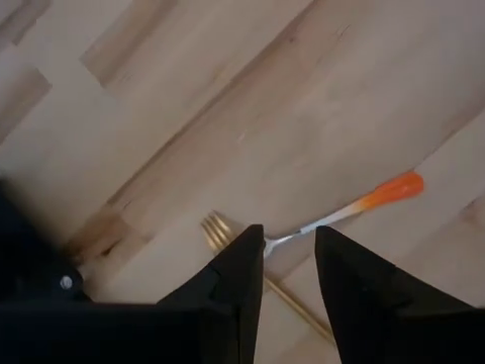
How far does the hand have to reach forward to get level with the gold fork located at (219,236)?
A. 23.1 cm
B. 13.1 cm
B

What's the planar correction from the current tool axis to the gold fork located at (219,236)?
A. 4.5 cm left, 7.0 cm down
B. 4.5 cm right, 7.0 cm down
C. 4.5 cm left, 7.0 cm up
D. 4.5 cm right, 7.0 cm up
A

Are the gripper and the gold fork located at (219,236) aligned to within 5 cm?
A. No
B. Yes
A

